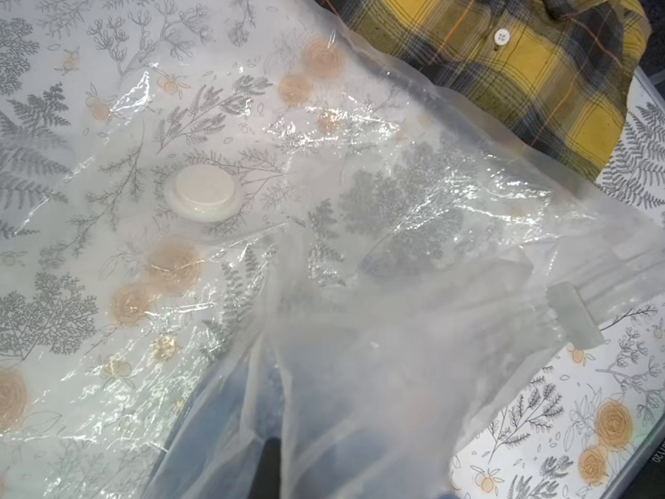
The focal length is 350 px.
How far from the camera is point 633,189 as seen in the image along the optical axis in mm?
401

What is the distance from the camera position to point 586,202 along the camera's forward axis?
14.63 inches

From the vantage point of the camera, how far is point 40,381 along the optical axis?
8.30 inches

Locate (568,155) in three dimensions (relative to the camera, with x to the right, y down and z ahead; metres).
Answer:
(0.199, -0.076, 0.339)

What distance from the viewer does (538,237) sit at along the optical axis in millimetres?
355

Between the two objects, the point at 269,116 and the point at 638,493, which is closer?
the point at 269,116

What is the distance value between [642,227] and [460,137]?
0.670 feet

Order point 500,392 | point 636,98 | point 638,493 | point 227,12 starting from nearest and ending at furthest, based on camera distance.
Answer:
point 227,12 → point 500,392 → point 638,493 → point 636,98

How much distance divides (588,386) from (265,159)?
1.125 feet

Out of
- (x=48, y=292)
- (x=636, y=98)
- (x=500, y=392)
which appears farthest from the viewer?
(x=636, y=98)

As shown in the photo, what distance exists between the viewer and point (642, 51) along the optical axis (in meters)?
0.390

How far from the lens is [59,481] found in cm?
20.7

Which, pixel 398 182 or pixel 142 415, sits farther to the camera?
pixel 398 182

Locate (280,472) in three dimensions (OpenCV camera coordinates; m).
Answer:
(-0.012, 0.048, 0.077)

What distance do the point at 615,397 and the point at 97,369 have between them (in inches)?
17.41

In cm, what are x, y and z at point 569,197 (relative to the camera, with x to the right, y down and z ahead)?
(21.5, -4.5, 36.5)

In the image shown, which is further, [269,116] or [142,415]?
[269,116]

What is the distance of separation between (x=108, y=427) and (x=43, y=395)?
5.0 centimetres

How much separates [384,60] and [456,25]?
62mm

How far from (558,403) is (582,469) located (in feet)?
0.182

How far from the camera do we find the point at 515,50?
0.322 metres

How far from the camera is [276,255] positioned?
0.906 ft

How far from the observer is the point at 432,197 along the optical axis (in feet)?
1.074
